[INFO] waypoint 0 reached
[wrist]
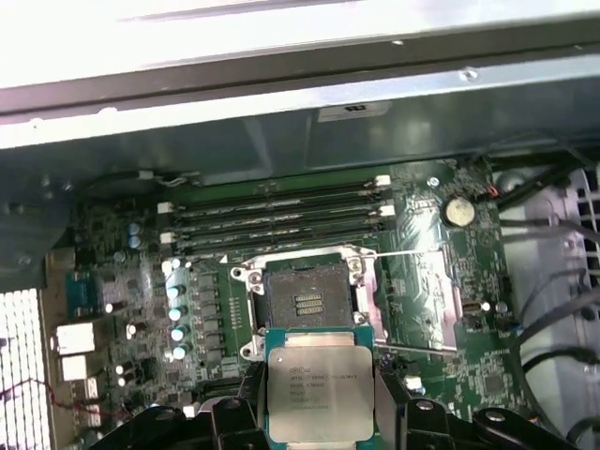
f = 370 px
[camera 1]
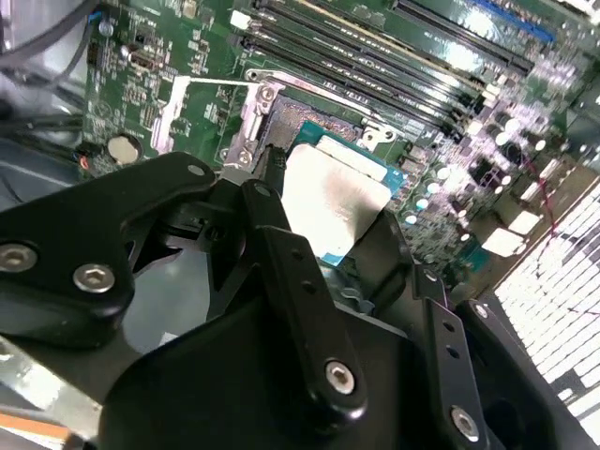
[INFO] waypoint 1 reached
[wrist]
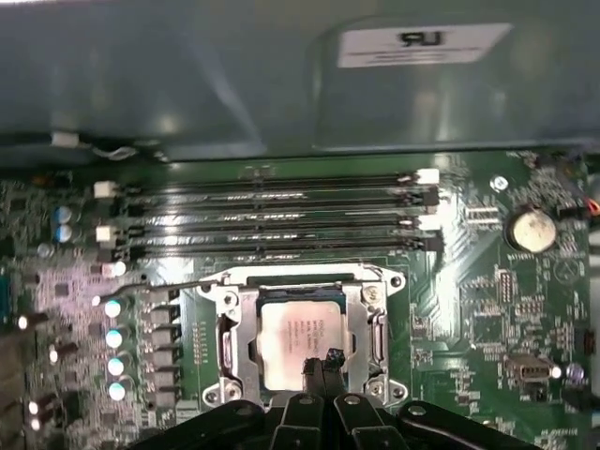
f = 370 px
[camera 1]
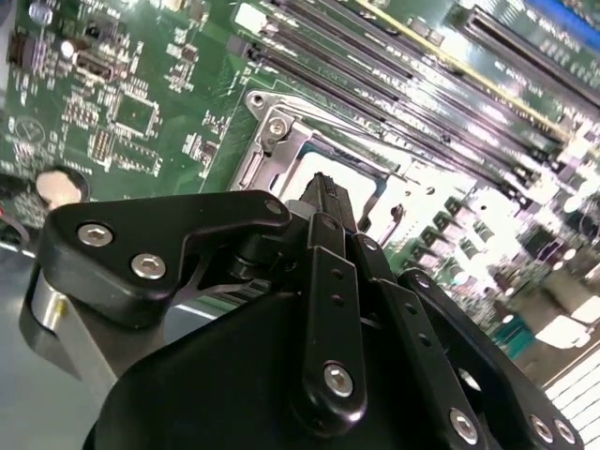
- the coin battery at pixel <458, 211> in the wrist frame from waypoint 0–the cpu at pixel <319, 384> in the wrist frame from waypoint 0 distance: 0.17 m.
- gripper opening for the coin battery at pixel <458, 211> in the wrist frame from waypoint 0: 0.02 m.
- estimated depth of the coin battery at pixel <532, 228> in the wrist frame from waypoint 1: 0.18 m.
